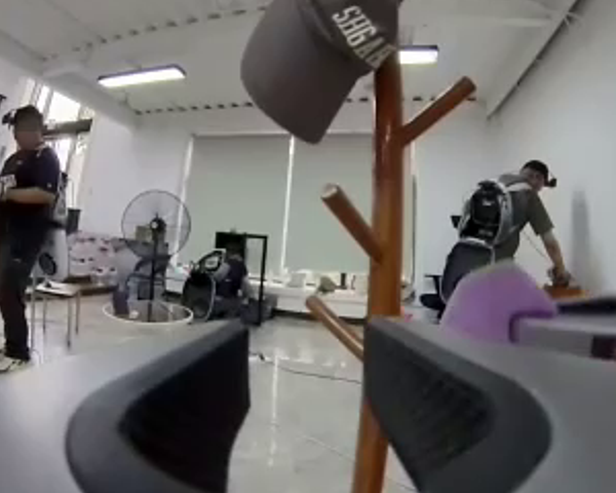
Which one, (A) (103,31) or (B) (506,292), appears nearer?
(B) (506,292)

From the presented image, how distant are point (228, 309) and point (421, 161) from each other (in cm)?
286.1

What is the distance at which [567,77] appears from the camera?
1772 millimetres

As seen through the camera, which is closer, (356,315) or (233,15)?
(233,15)

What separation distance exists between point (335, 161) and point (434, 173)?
4.260 feet

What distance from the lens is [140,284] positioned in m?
3.40

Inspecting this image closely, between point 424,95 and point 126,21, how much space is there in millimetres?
3460

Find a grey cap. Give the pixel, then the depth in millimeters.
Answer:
(329, 40), 215 millimeters

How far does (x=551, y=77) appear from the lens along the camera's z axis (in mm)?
2005

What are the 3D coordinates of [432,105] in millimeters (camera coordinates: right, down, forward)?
(116, -125, 251)

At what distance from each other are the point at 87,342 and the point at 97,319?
58.0cm

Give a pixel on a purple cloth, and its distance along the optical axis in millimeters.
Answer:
[493,302], 230 millimeters

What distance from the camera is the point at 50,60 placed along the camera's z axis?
2.67 m

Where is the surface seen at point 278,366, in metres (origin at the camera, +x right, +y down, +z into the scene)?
(-0.232, 0.956, 2.466)

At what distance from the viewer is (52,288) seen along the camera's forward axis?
2.08 metres

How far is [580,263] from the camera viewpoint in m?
1.90

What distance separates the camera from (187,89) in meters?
3.56

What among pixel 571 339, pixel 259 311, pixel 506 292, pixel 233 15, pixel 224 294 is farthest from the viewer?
pixel 259 311

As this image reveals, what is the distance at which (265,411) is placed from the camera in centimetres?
179.7
